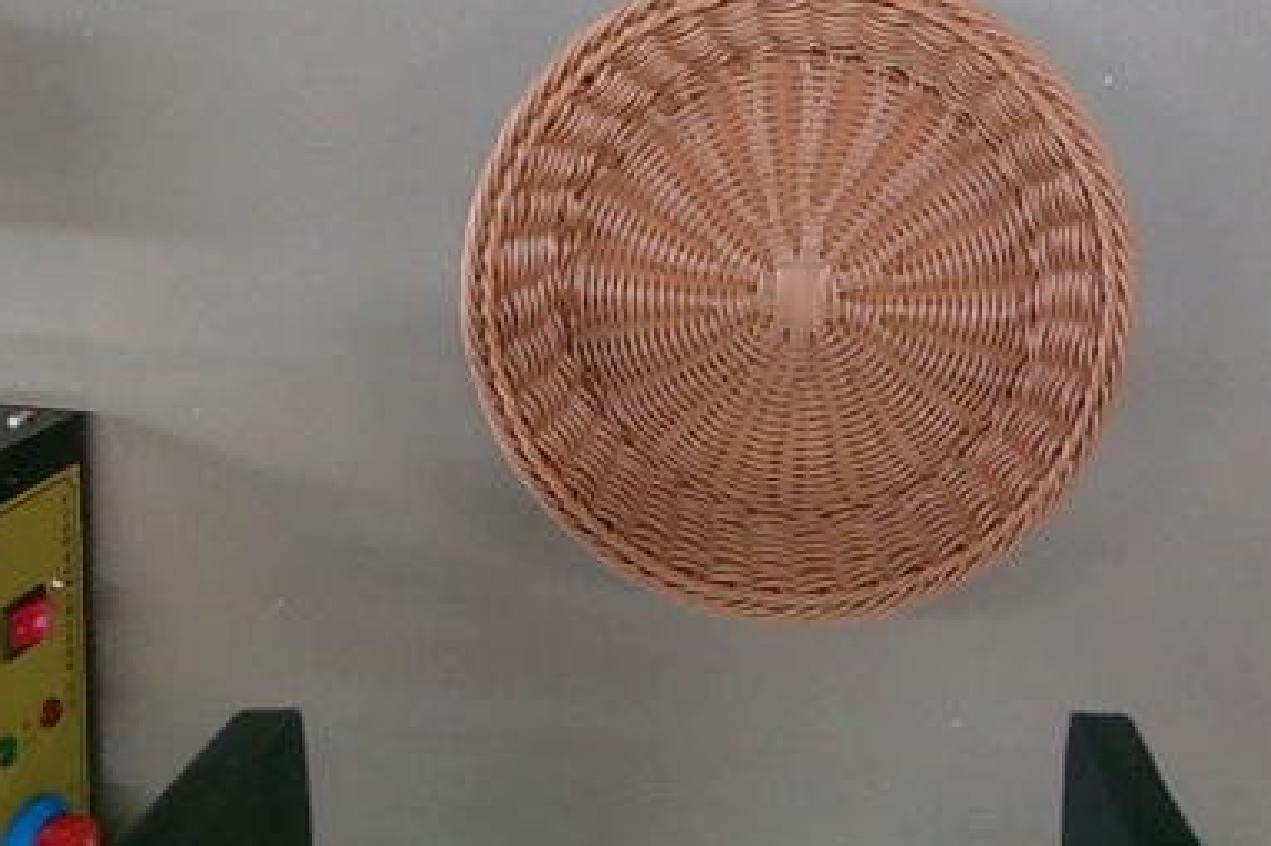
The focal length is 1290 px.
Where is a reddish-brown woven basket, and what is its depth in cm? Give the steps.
Location: (801, 250)
Edges: (466, 288), (1133, 288)
Apparent span = 1133 − 466 = 667 px
Physical span ≈ 28.9 cm
Depth = focal length × physical span ÷ apparent span = 1290 × 28.9 ÷ 667 = 55.9 cm
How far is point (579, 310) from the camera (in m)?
0.607
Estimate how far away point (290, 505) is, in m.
0.640
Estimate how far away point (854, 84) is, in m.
0.585
